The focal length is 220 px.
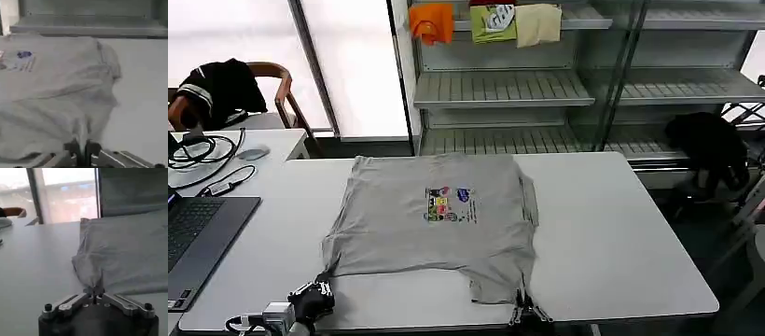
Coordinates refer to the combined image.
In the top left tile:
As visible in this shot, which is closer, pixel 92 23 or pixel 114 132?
pixel 114 132

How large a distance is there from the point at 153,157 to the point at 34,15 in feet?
4.812

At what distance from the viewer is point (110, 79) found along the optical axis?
381 mm

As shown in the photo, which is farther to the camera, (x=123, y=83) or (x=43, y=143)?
(x=123, y=83)

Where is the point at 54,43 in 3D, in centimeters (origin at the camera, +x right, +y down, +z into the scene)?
(-8.3, -10.9, 60.7)

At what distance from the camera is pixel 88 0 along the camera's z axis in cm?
151.8

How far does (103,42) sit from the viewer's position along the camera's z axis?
25.91 inches

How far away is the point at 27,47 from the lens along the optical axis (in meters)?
0.567

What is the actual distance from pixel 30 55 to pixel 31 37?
0.182 m

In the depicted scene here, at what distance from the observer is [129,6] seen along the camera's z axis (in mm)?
1537

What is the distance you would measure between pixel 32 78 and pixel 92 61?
0.143 metres

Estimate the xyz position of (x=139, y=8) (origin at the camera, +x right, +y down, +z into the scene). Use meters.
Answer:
(0.381, -0.518, 1.544)

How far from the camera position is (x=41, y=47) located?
0.576 meters

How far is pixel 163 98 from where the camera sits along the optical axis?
1.086ft

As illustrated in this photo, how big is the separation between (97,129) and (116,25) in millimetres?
1106

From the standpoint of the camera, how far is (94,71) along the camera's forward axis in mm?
401

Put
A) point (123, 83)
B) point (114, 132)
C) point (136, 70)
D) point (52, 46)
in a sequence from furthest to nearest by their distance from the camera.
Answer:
point (52, 46), point (136, 70), point (123, 83), point (114, 132)
